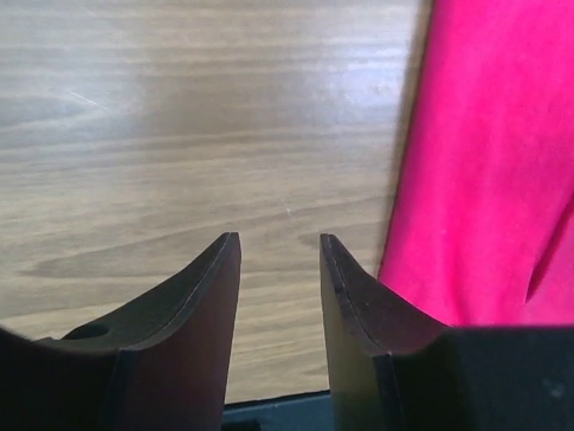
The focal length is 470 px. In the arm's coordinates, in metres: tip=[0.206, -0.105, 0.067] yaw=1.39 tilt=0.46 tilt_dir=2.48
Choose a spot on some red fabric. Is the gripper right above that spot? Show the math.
Red fabric: pixel (533, 217)
Spot straight below the gripper: (253, 171)
Error right in the image ~ 0.142 m
Error up in the image ~ -0.038 m
Image right, in the arm's axes = (cos(yaw), sin(yaw)) = (cos(1.39), sin(1.39)) = (0.180, 0.984)
Image up, in the arm's axes = (-sin(yaw), cos(yaw)) = (-0.984, 0.180)
Move = error right * image right + error up * image up = 0.142 * (0.180, 0.984) + (-0.038) * (-0.984, 0.180) = (0.063, 0.133) m
Target = tip + move = (0.206, -0.105) + (0.063, 0.133) = (0.269, 0.028) m
Length of the move = sqrt(0.063**2 + 0.133**2) = 0.147 m
Lined up (within 0.02 m)? 0.147 >= 0.02, so no
